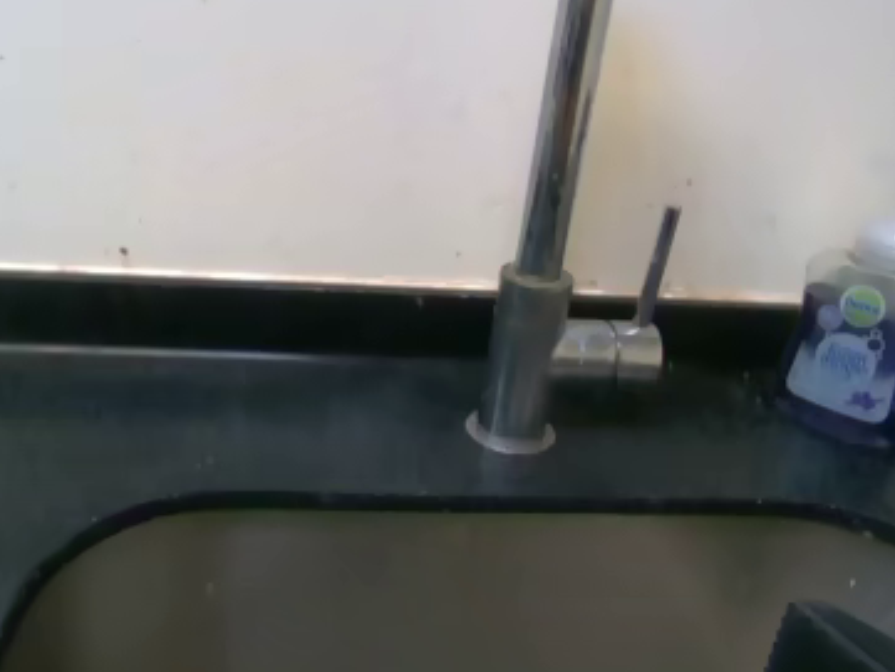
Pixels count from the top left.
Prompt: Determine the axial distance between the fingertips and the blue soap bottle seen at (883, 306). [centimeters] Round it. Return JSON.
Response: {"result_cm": 28}

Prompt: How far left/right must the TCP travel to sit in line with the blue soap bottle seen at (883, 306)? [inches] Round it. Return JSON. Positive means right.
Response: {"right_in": 9}

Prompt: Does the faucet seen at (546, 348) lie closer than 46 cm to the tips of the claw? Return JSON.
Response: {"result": true}

